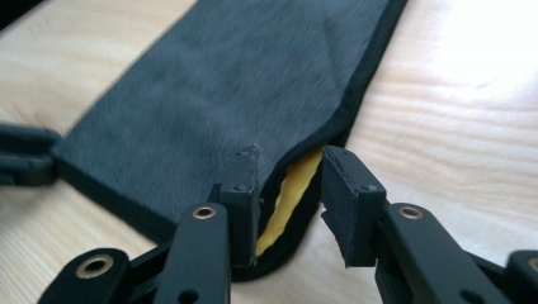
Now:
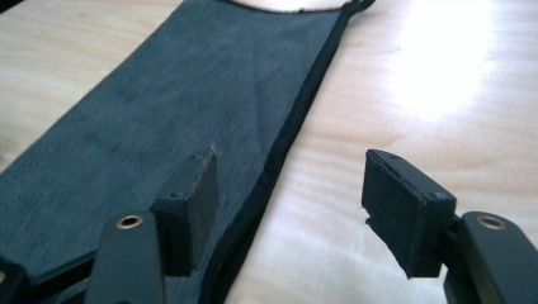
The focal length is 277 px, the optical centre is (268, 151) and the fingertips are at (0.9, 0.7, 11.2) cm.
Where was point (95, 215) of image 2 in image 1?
[173, 144]
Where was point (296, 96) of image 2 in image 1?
[372, 33]
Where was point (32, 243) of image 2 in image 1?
[119, 168]
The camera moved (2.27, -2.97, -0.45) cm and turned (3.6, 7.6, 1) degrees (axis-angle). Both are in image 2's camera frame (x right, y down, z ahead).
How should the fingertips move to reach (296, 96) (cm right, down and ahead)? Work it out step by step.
In image 1: (372, 33)
Lens distortion: small
Without the rotation = (372, 33) rotated by (-3.6, -7.6, -1) degrees = (328, 56)
Parallax in y = 56 - 96 = -40 px
Pixels from centre = 56 - 151 = -95 px
Depth = (focal length * move down - pixels from centre * move ahead) / parallax = (277 * (-2.97) - (-95) * (-0.45)) / (-40) = (-822.69 - 42.75) / (-40) = -865.44 / (-40) = 21.6 cm
Right of the camera = (x - centre x) * depth / focal length = (296 - 268) * 21.6 / 277 = 2.2 cm
Down from the camera = (y - centre y) * depth / focal length = (96 - 151) * 21.6 / 277 = -4.3 cm
Offset = (right, down, depth) - fingertips = (2.2, -4.3, 21.6) - (0.9, 0.7, 11.2) = (1.3, -5.0, 10.4) cm
Between the fingers? no
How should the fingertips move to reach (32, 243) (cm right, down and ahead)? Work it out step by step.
In image 1: (119, 168)
Lens distortion: small
Without the rotation = (119, 168) rotated by (-3.6, -7.6, -1) degrees = (67, 191)
Parallax in y = 191 - 243 = -52 px
Pixels from centre = 191 - 151 = 40 px
Depth = (focal length * move down - pixels from centre * move ahead) / parallax = (277 * (-2.97) - 40 * (-0.45)) / (-52) = (-822.69 - (-18)) / (-52) = -804.69 / (-52) = 15.5 cm
Right of the camera ≈ -13.4 cm
Down from the camera ≈ 5.2 cm
Offset = (right, down, depth) - fingertips = (-13.4, 5.2, 15.5) - (0.9, 0.7, 11.2) = (-14.3, 4.5, 4.3) cm
Between the fingers? no
